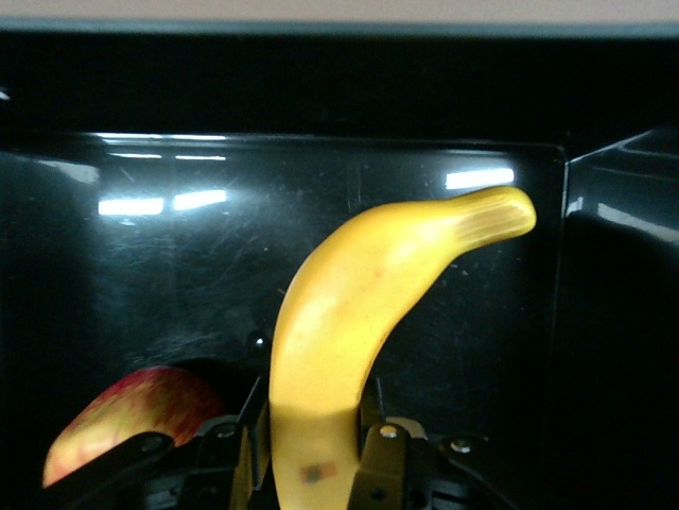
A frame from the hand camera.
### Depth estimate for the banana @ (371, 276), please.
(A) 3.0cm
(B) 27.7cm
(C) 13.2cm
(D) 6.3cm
(C)

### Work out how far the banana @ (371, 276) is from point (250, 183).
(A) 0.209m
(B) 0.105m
(B)

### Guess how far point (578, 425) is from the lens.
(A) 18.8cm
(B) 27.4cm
(A)

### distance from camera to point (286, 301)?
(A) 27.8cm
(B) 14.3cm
(B)

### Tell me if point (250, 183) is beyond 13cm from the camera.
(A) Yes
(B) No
(A)

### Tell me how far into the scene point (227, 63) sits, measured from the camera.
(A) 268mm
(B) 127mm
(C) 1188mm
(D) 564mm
(B)

